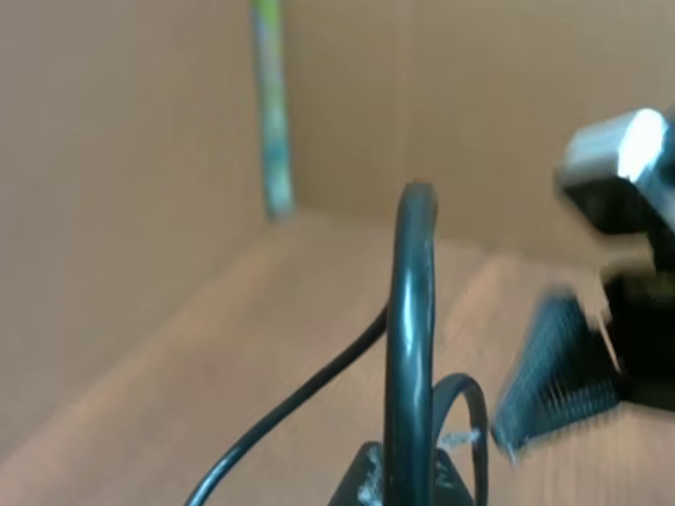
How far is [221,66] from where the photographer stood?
81.7 cm

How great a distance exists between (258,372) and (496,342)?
1.017 ft

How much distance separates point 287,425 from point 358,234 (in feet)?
1.386

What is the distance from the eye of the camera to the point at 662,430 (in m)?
0.592

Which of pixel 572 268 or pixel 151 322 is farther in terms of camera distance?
pixel 572 268

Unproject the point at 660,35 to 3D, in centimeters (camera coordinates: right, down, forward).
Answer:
(40.8, -27.7, 66.7)

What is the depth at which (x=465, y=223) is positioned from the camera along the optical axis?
92.3cm

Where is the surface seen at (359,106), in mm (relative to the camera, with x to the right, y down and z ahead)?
(39, -233, 904)

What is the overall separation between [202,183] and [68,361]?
11.65 inches

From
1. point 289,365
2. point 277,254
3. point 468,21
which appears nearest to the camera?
point 289,365

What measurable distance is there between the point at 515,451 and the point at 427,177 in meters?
0.720

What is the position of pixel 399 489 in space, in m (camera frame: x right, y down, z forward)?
(0.008, 0.030, 0.069)

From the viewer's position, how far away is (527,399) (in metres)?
0.230

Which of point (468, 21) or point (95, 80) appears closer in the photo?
point (95, 80)

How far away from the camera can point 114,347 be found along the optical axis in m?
0.739

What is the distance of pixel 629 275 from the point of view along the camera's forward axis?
0.244 metres

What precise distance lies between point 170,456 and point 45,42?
0.423m

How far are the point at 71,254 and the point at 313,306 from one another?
307 millimetres

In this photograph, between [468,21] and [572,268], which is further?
[572,268]

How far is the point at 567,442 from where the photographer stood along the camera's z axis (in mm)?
586

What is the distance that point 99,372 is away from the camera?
714mm

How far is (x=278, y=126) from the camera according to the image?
98.1 centimetres

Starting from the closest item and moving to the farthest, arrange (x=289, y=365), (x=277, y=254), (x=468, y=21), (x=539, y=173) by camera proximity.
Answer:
(x=289, y=365) → (x=468, y=21) → (x=539, y=173) → (x=277, y=254)
